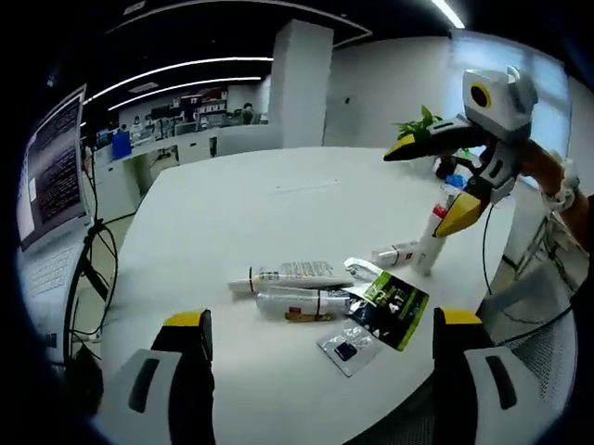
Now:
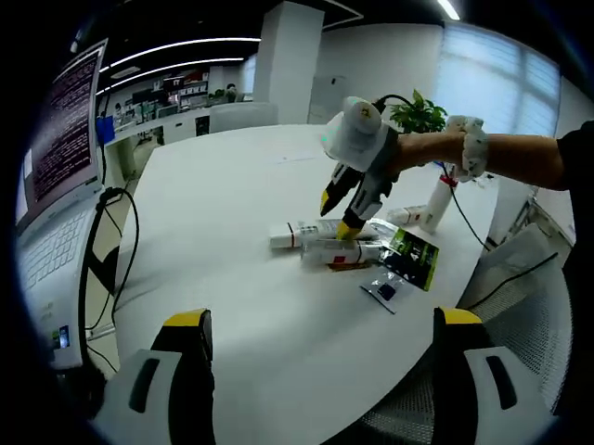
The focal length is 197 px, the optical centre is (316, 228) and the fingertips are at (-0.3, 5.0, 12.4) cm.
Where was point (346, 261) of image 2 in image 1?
[304, 313]
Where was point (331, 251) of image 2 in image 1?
[286, 301]
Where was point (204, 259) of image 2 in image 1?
[173, 295]
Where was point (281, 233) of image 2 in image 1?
[240, 278]
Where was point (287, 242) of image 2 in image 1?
[246, 287]
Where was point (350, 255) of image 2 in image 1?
[307, 307]
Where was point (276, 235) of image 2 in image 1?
[234, 279]
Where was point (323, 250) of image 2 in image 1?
[277, 299]
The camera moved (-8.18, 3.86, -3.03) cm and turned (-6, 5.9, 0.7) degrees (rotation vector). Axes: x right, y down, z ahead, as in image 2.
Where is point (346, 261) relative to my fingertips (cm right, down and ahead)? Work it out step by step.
Match in image 1: (304, 313)
Lens distortion: small
Corrected for the turn = (304, 313) rotated by (6, -5.9, -0.7) degrees = (285, 291)
Parallax in x = 285 - 346 = -61 px
Pixels from centre = 285 - 316 = -31 px
Depth = (focal length × move right - pixels from centre × move ahead) / parallax = (197 × (-8.18) - (-31) × (-3.03)) / (-61) = (-1611.46 - 93.93) / (-61) = -1705.39 / (-61) = 28.0 cm
Right of the camera ≈ 4.4 cm
Down from the camera ≈ 4.9 cm
From the fingertips = (right, down, depth) - fingertips = (4.4, 4.9, 28.0) - (-0.3, 5.0, 12.4) = (4.7, -0.1, 15.6) cm
Between the fingers? no
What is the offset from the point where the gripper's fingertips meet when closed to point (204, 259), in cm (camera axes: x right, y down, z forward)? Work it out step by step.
Match in image 1: (173, 295)
Lens distortion: too large to triangulate
Depth ≈ 25.5 cm
Right of the camera ≈ -16.6 cm
Down from the camera ≈ 4.6 cm
From the fingertips = (right, down, depth) - fingertips = (-16.6, 4.6, 25.5) - (-0.3, 5.0, 12.4) = (-16.3, -0.4, 13.1) cm
Between the fingers? no
